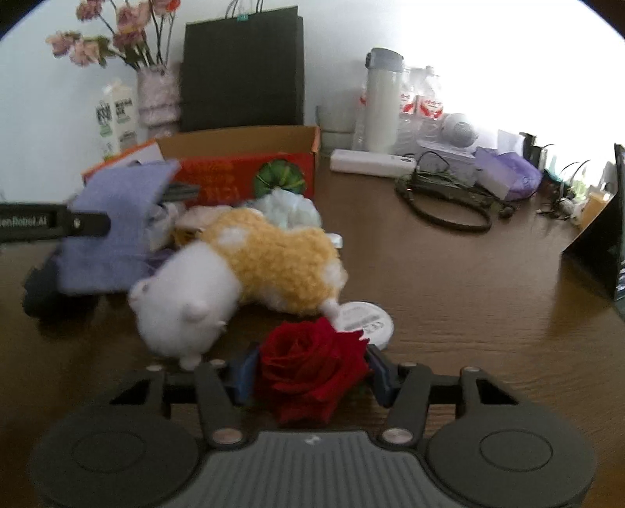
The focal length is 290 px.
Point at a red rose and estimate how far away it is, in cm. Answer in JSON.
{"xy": [313, 352], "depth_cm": 11.5}
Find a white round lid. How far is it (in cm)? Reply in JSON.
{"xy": [365, 318], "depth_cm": 18.6}
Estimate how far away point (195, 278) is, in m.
0.15
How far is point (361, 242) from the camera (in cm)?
28.0
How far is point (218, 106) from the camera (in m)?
0.49
